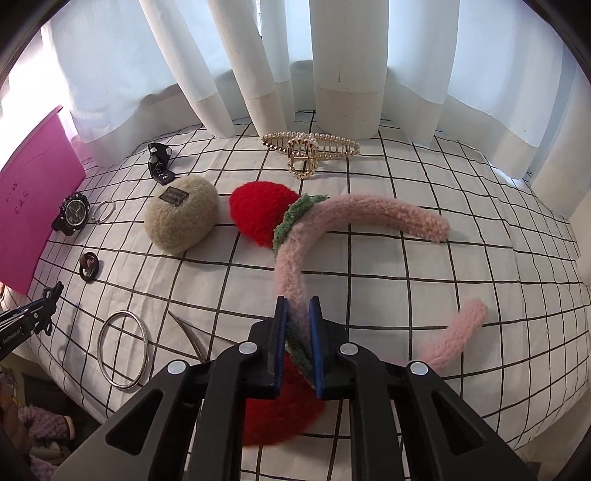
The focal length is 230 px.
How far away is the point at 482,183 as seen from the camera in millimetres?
214

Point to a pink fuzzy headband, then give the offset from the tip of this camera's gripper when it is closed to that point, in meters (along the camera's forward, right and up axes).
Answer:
(355, 211), offset (0.044, 0.045, 0.068)

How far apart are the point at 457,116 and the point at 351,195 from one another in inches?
10.26

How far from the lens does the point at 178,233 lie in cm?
16.3

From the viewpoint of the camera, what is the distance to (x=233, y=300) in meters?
0.163

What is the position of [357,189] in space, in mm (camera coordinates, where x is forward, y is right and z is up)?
(212, 60, 61)

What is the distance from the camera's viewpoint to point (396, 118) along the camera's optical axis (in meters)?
0.269

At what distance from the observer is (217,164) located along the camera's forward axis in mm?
248

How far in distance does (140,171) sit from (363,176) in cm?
31.4

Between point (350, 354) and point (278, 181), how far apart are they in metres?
0.189

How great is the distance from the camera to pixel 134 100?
0.260 metres

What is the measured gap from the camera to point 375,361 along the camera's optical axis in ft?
0.231

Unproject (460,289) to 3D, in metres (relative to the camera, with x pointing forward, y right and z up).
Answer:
(0.152, 0.136, -0.031)

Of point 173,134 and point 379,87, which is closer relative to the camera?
point 379,87

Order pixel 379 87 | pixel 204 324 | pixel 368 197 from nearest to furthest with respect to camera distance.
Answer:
pixel 204 324 < pixel 368 197 < pixel 379 87

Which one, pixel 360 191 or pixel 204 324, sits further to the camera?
pixel 360 191

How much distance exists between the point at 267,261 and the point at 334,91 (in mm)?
199

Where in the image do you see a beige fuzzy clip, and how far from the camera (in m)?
[181, 218], 0.163 m

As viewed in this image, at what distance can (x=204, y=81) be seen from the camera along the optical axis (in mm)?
204
